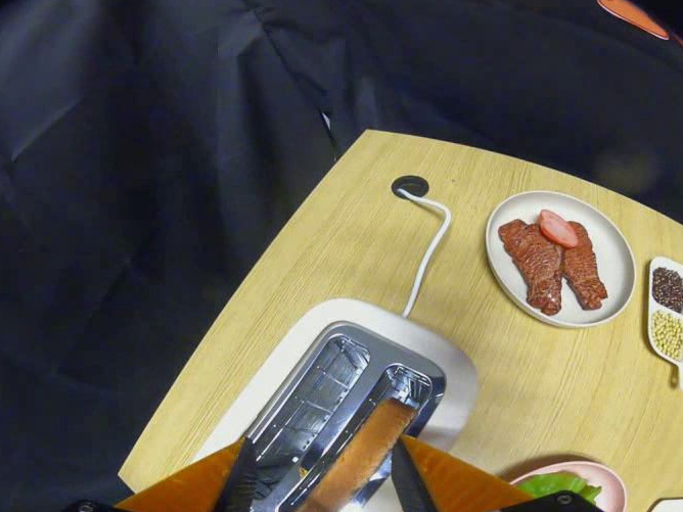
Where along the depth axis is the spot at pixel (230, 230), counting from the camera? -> 0.784 m
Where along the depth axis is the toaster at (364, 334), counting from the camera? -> 0.190 m
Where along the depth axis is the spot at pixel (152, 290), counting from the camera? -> 0.684 m
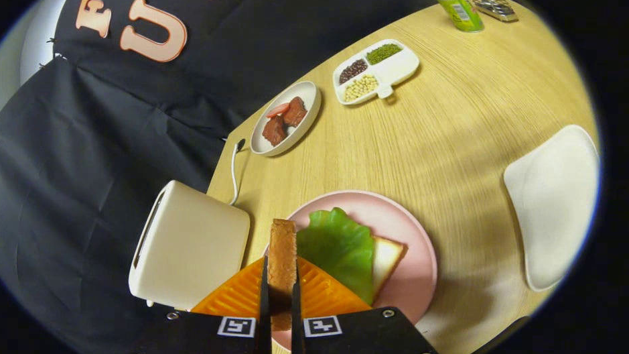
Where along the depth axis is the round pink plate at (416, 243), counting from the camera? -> 0.158 m
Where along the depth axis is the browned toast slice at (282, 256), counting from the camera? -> 0.123 m
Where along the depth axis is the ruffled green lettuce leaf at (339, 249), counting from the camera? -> 0.187 m
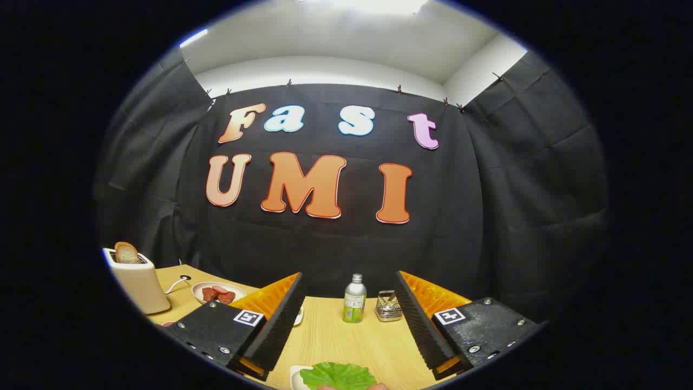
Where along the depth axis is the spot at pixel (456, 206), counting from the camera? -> 0.764 m
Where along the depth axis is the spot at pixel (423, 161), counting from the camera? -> 0.809 m
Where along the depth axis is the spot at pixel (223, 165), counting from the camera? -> 0.765 m
